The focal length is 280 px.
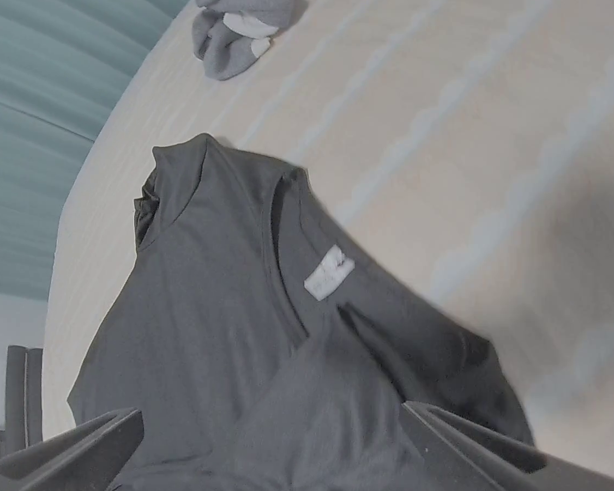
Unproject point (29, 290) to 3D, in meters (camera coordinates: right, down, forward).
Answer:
(-2.448, 0.350, 1.749)

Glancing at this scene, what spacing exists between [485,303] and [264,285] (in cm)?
14.4

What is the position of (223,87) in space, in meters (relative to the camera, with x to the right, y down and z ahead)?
(-0.106, -0.217, 0.347)

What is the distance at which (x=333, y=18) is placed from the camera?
0.262m

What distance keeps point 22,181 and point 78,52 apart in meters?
0.901

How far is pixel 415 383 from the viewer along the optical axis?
0.425ft

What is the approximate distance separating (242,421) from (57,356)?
0.753 metres

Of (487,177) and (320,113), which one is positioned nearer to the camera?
(487,177)

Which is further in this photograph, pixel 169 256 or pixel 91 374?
pixel 91 374

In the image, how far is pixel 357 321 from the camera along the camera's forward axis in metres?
0.159

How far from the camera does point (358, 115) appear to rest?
208mm

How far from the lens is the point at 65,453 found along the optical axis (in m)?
0.041

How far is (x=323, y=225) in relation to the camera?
0.644 ft

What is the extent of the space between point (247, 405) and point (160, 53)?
107.4 cm

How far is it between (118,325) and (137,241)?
128mm

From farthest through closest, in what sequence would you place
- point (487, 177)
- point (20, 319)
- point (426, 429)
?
point (20, 319) > point (487, 177) > point (426, 429)

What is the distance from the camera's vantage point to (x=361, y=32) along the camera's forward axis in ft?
0.759

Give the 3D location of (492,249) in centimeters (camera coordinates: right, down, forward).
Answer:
(9.5, 0.0, 13.4)

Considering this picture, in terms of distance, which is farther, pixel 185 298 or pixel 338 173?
pixel 185 298

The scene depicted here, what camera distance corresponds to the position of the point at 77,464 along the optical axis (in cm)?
4.1

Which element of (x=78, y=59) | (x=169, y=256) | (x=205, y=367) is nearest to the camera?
(x=205, y=367)

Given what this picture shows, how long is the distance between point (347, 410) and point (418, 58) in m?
0.244

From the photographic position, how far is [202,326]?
0.772ft
